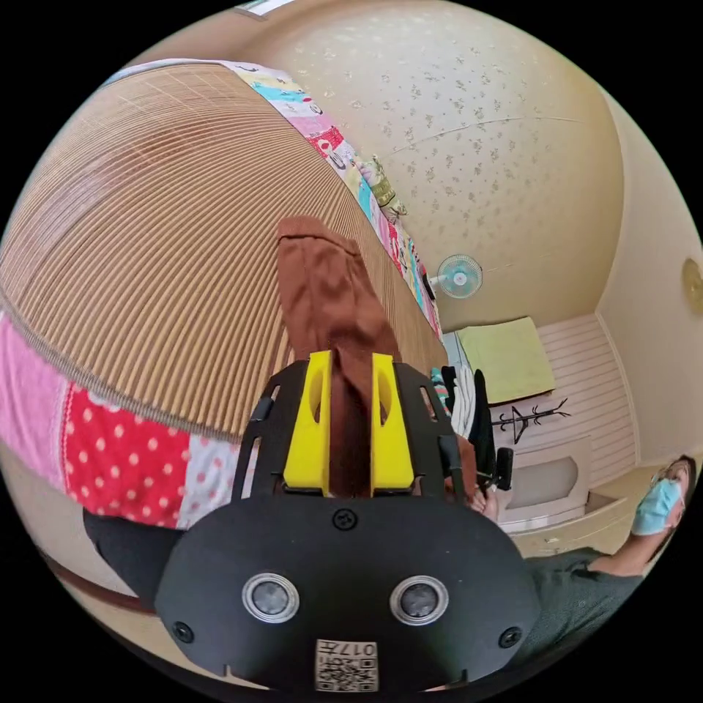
How far are the surface at 414,315 and the surface at 281,333 from each other (centimetres)? A rough figure will do. Tell me briefly.
Answer:
Estimated: 89cm.
From where the camera stands, is the surface at 203,415 or the surface at 421,197 closer? Tell me briefly.
Answer:
The surface at 203,415 is in front.
How far back from the lens is the surface at 281,333 (centimetres)? A rough figure will do. Tell me briefly.
Answer:
27cm.
Measured from the camera, is the surface at 450,222 farther than the surface at 475,410? Write 1 for yes and 0 for no.
Answer:
1
